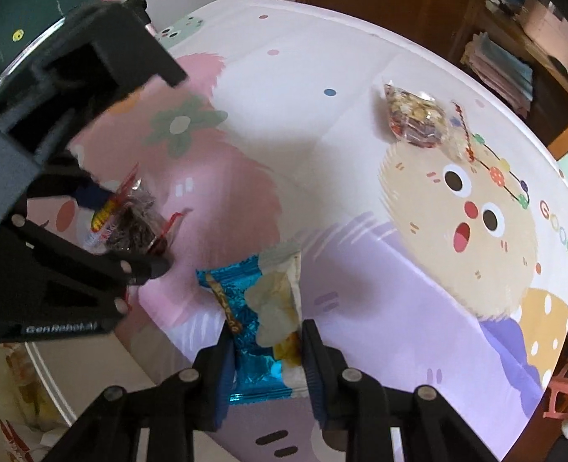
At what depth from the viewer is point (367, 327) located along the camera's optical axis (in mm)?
142

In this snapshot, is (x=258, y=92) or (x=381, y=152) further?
(x=258, y=92)

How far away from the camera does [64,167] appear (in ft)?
0.358

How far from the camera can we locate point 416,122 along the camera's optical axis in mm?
155

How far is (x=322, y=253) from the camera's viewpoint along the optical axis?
157 millimetres

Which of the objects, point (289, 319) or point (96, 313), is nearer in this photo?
point (96, 313)

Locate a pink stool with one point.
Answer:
[560, 399]

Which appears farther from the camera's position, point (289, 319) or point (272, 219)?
point (272, 219)

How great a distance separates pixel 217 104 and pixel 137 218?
0.126m

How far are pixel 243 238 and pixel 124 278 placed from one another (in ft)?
0.262

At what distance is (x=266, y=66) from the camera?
218 millimetres

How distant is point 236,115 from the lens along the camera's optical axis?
19.8 centimetres

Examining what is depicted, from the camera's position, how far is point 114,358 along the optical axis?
139 mm

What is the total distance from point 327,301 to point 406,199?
0.090 meters

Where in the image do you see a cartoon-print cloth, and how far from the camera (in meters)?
(351, 77), 0.207 meters

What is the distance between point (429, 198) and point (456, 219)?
26 mm

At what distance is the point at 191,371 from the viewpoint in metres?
0.071

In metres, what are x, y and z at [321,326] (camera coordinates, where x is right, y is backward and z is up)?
(0.023, -0.144, -0.057)

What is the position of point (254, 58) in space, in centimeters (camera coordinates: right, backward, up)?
(-2.8, -22.5, 18.5)
